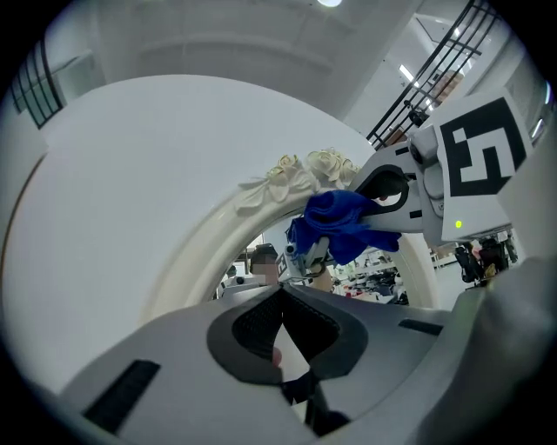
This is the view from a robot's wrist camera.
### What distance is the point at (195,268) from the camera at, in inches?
approx. 4 in

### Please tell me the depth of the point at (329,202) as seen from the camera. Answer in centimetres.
approx. 14 cm

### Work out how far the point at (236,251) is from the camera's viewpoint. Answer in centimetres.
approx. 12 cm

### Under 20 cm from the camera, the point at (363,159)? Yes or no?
no

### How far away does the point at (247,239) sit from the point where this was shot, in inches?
approx. 5 in

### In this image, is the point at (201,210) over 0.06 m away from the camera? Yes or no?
yes

